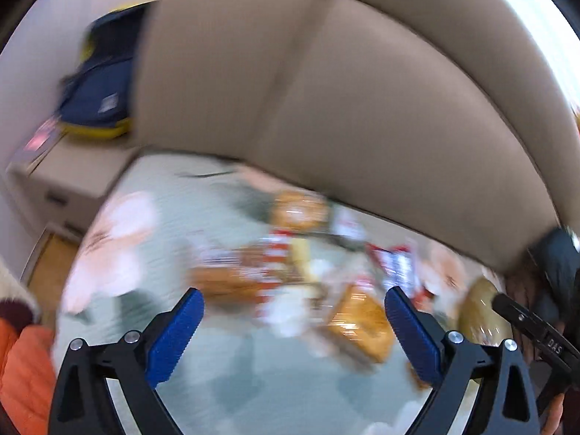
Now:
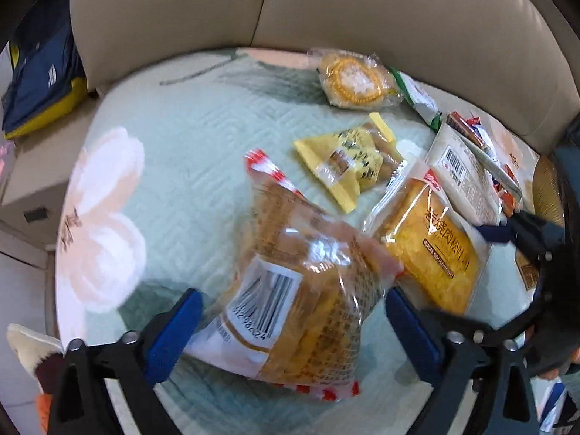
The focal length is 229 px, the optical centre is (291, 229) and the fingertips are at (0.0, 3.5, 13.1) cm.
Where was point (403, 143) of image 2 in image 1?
[317, 262]
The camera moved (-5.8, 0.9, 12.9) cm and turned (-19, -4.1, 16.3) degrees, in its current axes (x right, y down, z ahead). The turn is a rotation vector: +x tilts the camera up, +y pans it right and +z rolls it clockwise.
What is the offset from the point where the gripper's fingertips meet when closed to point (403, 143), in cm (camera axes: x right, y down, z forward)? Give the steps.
Same point in image 1: (317, 262)
Lens distortion: too large to triangulate
Depth by eye: about 20.1 cm
Right of the camera: about 11.4 cm
Down from the camera: about -8.7 cm
Offset = (right, down, depth) - fingertips = (11.4, -8.7, 20.1) - (0.0, 3.5, 13.1) = (11.4, -12.2, 7.0) cm
If I closed now, would that point be between the fingertips? no
